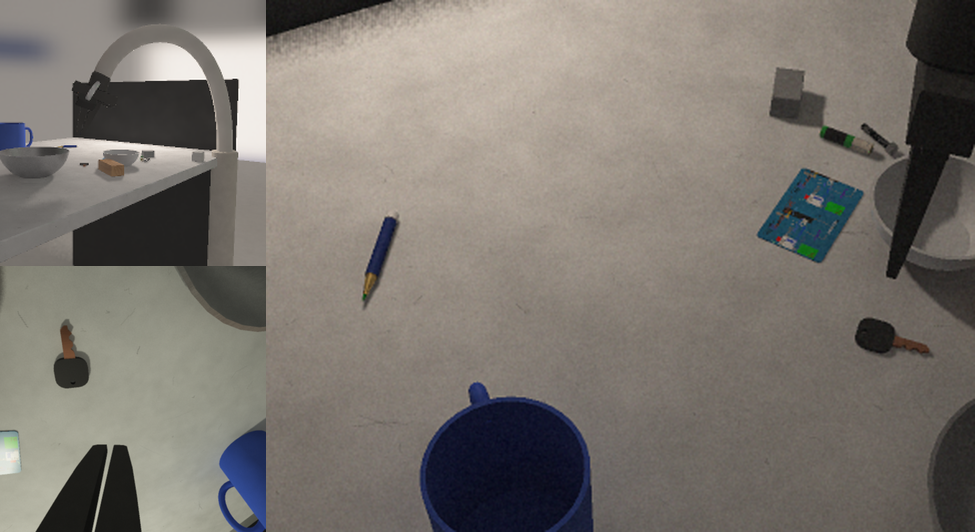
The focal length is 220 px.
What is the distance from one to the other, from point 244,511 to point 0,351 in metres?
0.541

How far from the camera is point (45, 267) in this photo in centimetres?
14.3

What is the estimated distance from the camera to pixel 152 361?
0.201 metres

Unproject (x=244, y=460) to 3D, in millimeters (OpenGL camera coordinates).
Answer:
(150, -83, -289)

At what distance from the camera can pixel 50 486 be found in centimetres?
25.5

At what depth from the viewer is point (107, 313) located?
0.551 feet

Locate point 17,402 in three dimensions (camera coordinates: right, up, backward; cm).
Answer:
(-9.4, -0.2, -18.7)

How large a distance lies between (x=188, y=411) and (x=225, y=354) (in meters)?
0.073

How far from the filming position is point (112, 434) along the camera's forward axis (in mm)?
238

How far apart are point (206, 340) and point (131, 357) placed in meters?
0.074

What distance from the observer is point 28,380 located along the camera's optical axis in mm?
180

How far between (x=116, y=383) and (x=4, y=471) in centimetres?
13.9

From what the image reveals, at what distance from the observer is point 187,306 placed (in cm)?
18.2

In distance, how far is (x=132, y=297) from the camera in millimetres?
166

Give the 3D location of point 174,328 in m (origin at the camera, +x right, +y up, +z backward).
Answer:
(0.036, 0.060, -0.190)

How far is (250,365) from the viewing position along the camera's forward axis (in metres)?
0.239
